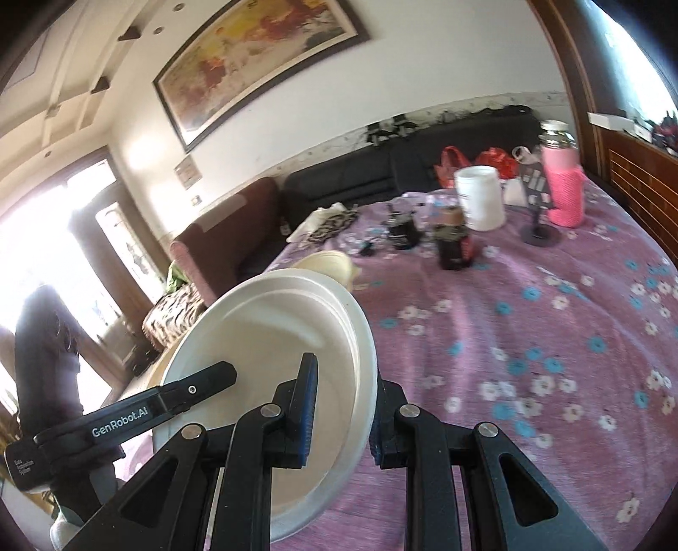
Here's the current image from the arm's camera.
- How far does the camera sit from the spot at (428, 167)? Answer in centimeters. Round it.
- Approximately 126 cm.
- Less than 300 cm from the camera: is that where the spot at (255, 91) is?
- Yes.
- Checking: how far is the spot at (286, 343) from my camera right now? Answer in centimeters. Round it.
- Approximately 17 cm.
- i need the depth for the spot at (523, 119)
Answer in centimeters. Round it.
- Approximately 91 cm.
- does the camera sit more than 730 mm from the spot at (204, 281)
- Yes.
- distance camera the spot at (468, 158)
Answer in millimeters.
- Approximately 1141 mm.
